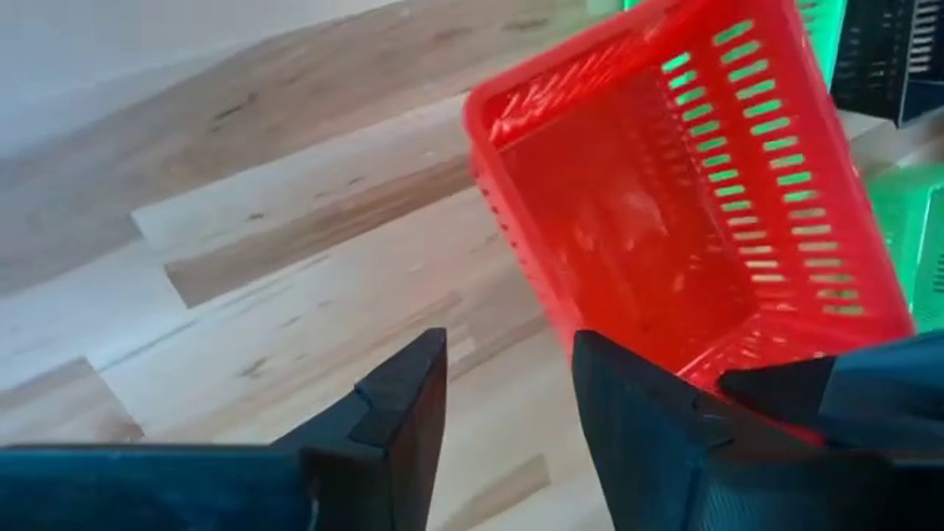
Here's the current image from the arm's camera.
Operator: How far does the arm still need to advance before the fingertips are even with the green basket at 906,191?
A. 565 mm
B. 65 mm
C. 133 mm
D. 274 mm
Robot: D
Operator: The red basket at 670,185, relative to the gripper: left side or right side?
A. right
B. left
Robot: A
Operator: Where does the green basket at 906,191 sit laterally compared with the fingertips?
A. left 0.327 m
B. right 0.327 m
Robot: B
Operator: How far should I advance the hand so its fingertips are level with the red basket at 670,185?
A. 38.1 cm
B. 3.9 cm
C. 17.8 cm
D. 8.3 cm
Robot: C
